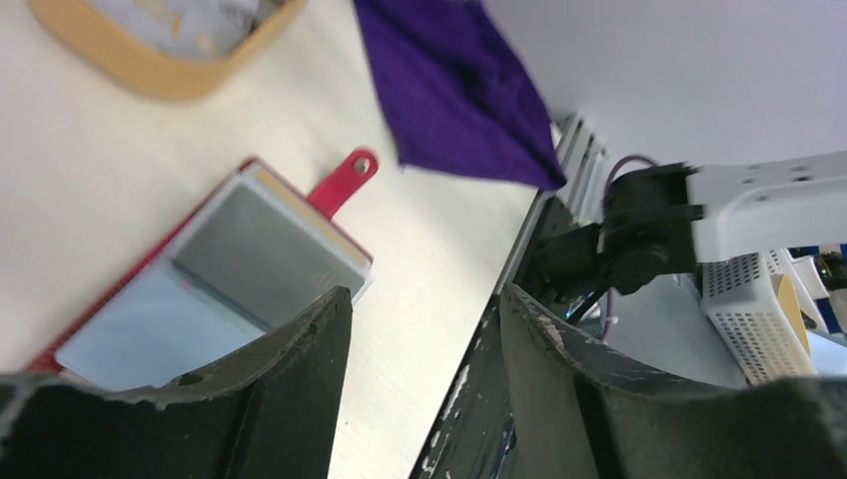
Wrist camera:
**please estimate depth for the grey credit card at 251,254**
Close to 0.227 m.

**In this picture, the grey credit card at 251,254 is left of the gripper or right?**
Pretty sure it's left.

